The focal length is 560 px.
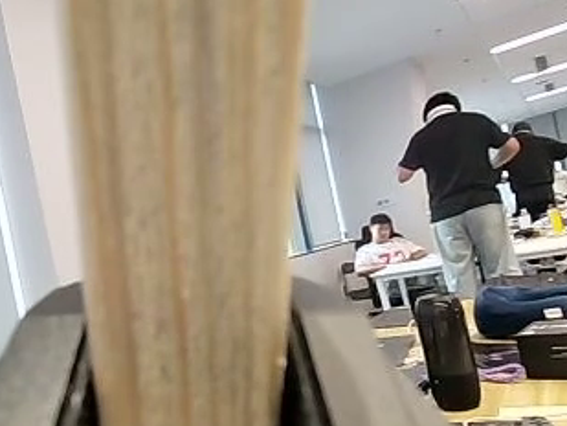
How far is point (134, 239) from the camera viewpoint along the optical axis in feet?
0.20

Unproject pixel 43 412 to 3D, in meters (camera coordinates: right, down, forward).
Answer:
(-0.026, 0.022, 0.057)

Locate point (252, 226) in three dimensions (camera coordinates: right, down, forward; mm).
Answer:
(-4, 2, 62)

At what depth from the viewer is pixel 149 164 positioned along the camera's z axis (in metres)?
0.06

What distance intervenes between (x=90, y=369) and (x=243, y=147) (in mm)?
33

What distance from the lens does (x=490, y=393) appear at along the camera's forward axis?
3.759 feet

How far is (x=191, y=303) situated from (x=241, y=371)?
1.1 cm

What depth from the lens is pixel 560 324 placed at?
124.2cm

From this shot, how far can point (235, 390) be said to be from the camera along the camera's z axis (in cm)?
6.6

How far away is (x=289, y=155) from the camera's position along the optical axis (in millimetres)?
62

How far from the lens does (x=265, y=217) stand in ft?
0.20

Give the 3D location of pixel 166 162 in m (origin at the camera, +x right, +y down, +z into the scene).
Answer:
(-0.012, -0.005, 0.058)

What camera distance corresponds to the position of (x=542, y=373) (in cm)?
118.4

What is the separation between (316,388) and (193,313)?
0.054 ft

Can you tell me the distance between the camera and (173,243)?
60 millimetres
